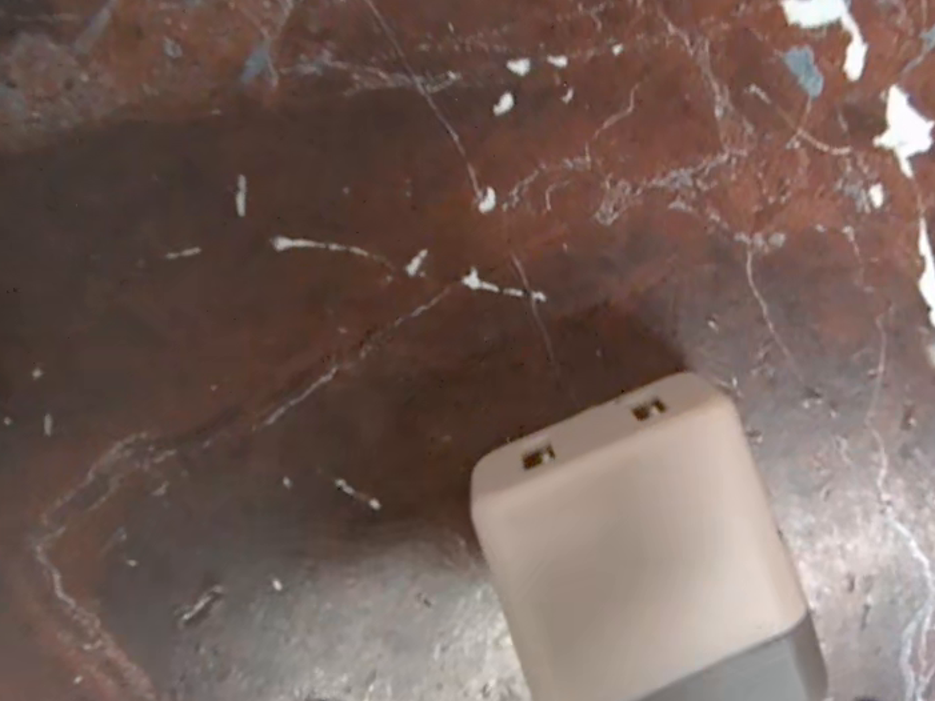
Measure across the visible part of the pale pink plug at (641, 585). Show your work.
Real size ≈ 4.0 cm
Edges: (511, 635), (780, 533)
Apparent size = sqrt((780 - 511)^2 + (635 - 533)^2) = 288 px
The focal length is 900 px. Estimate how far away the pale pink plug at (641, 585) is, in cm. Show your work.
Distance from the camera = focal length * real size / apparent size = 900 * 4.0 / 288 = 12.5 cm
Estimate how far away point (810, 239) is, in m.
0.15
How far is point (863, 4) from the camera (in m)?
0.15
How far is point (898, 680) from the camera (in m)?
0.16
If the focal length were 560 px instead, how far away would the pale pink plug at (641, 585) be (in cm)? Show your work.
Distance from the camera = focal length * real size / apparent size = 560 * 4.0 / 288 = 7.8 cm
